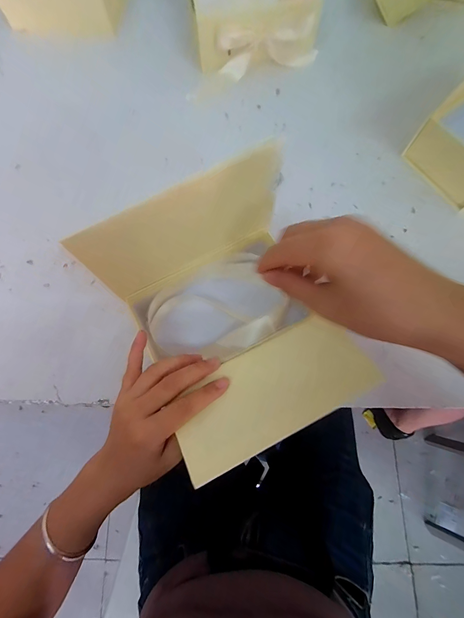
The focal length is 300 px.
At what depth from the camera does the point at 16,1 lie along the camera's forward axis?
0.426 metres

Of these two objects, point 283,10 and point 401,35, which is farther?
point 401,35

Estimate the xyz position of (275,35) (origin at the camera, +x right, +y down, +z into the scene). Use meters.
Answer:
(0.055, -0.352, 0.391)

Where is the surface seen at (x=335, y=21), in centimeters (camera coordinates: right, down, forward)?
(15.2, -42.2, 45.0)

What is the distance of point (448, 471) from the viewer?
94.0 cm

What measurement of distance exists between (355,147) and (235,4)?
0.233 meters

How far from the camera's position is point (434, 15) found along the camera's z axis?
45.2 centimetres

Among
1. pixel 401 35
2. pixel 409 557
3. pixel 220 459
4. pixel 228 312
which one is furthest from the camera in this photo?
pixel 409 557

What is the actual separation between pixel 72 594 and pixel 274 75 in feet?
4.314

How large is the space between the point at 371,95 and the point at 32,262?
0.488 meters

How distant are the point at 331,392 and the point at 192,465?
116mm

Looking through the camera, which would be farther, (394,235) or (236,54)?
(236,54)

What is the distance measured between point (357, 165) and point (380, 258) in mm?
286

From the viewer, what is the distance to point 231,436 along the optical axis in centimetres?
22.5

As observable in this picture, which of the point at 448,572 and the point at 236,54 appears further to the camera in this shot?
the point at 448,572

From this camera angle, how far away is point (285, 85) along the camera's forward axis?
0.419 m

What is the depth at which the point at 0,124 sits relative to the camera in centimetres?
40.6

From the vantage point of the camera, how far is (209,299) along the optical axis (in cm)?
32.7

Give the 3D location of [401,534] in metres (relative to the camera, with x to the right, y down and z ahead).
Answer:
(0.520, 0.695, 0.906)

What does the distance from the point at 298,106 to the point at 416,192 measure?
0.193 metres

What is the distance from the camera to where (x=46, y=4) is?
0.425 metres

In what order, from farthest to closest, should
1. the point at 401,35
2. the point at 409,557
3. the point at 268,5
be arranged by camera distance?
the point at 409,557 → the point at 401,35 → the point at 268,5

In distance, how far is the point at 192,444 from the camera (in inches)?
8.76
